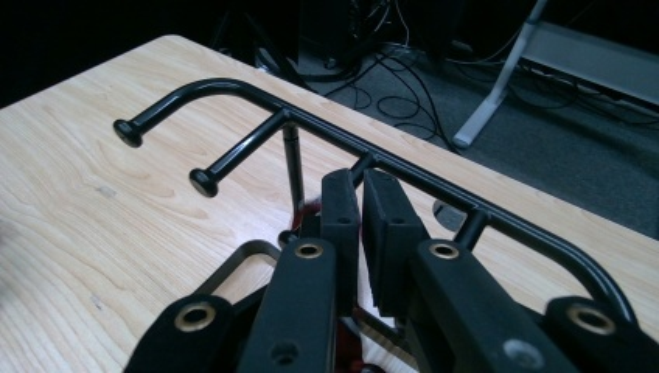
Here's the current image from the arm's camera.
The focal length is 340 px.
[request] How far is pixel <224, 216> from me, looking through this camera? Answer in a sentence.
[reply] The range from the camera to pixel <224, 216> is 340 mm.
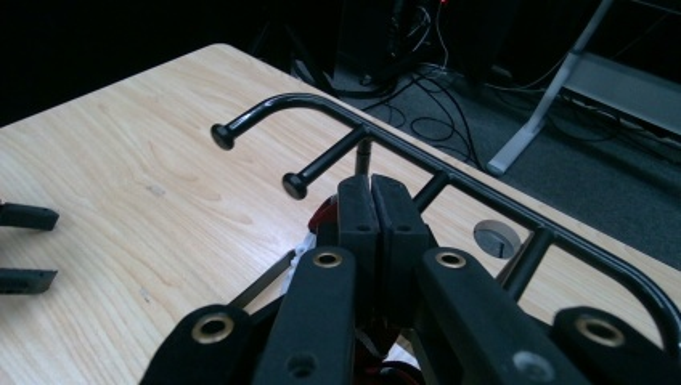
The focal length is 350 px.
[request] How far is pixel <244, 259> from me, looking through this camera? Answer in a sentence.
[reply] The range from the camera to pixel <244, 259> is 331 mm.
